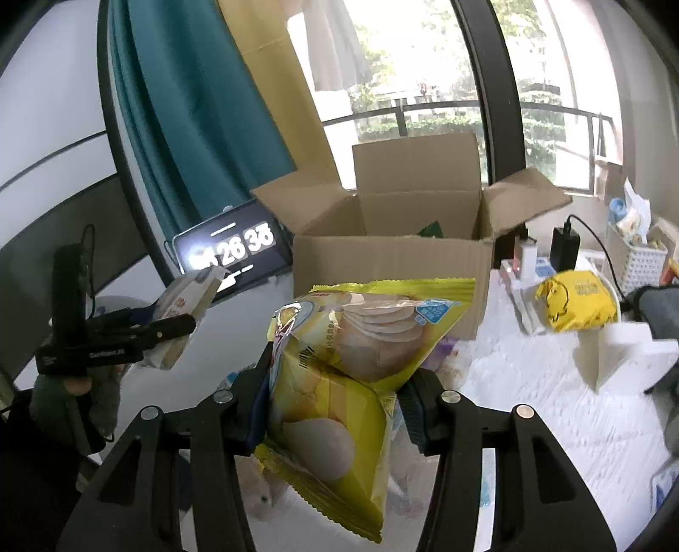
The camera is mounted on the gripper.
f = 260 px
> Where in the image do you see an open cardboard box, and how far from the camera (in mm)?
(395,254), 304 mm
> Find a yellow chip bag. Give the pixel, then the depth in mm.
(340,370), 84 mm
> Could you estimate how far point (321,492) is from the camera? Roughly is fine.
68 mm.
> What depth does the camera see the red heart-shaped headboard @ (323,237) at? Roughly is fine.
Not found.
